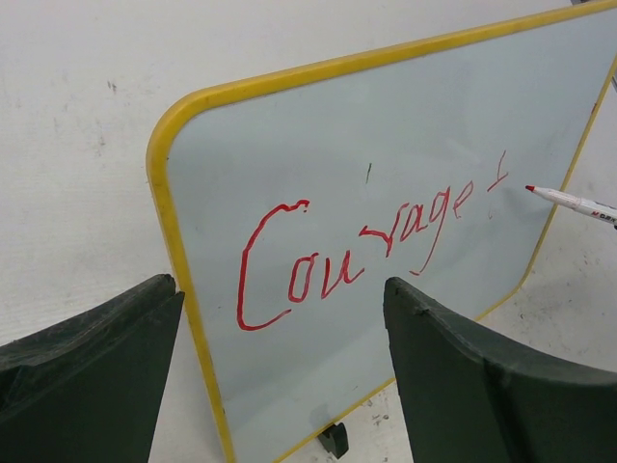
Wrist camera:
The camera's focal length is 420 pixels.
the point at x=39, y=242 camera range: 317 millimetres.
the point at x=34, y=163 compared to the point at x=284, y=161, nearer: The point at x=284, y=161.
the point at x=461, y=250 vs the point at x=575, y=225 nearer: The point at x=461, y=250.
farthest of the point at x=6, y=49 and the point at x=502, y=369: The point at x=6, y=49.
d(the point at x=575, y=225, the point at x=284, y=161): 544 millimetres.
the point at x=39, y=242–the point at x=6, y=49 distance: 182 millimetres.
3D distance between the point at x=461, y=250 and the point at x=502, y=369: 266 millimetres.
